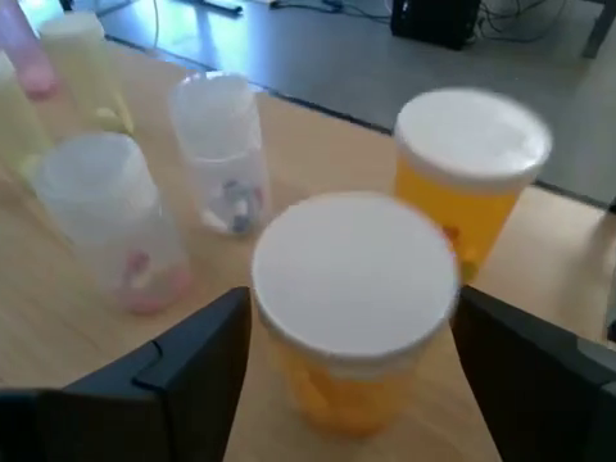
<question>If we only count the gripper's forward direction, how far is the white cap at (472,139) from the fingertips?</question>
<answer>2.7 cm</answer>
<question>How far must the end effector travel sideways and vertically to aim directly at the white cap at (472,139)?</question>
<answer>3.5 cm right; 3.8 cm up</answer>
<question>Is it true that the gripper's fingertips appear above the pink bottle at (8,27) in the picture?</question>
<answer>no</answer>
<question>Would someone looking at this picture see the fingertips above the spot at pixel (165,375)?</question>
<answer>yes</answer>
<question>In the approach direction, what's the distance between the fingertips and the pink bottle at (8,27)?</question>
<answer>15.9 cm</answer>
